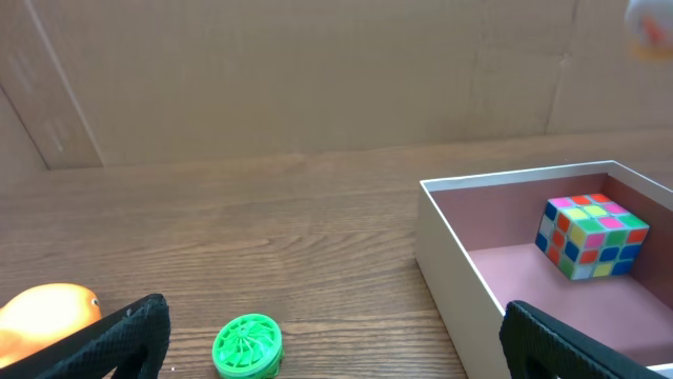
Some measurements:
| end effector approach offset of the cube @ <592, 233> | 17.0 centimetres |
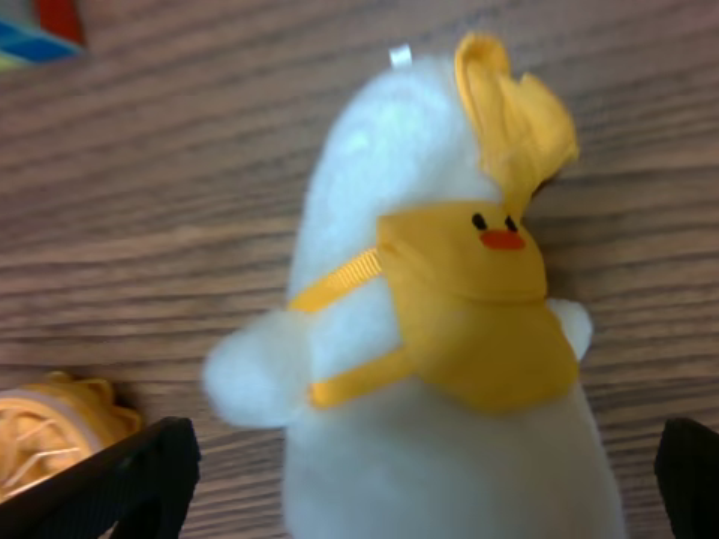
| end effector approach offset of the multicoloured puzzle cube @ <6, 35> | 7.4 centimetres |
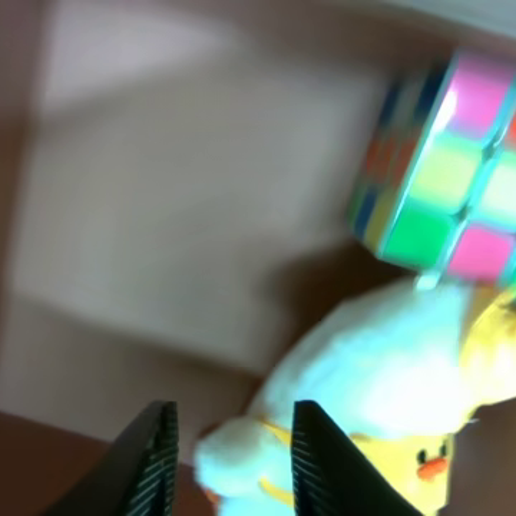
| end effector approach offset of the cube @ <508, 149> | 5.0 centimetres |
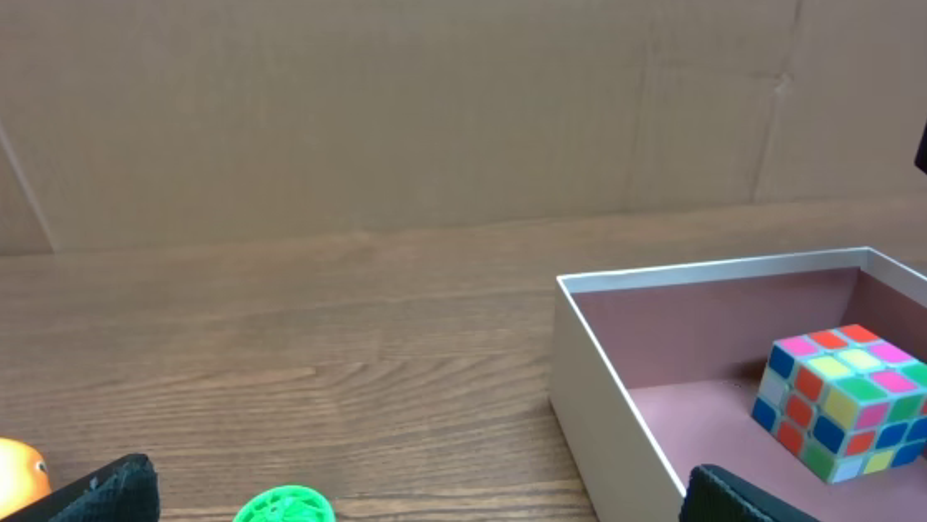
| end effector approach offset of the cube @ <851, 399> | 13.8 centimetres |
